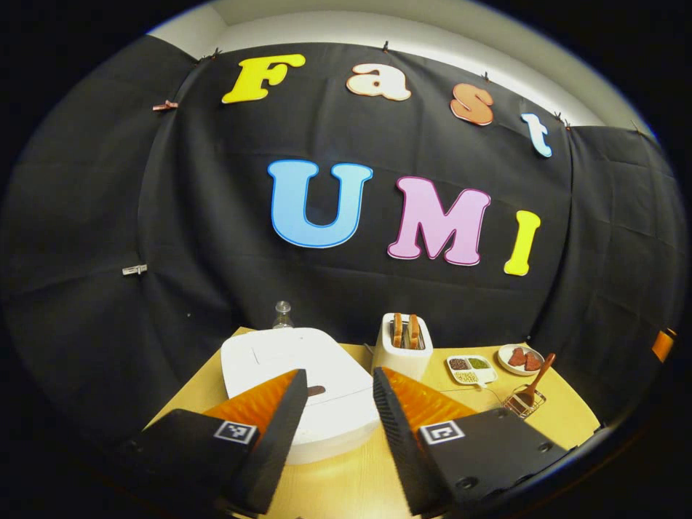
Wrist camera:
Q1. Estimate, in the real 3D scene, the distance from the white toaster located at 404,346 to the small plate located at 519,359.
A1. 49.6 cm

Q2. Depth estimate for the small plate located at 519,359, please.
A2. 56.8 cm

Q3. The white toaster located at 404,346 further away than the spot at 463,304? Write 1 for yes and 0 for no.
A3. 0

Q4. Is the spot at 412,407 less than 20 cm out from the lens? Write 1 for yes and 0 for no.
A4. 1

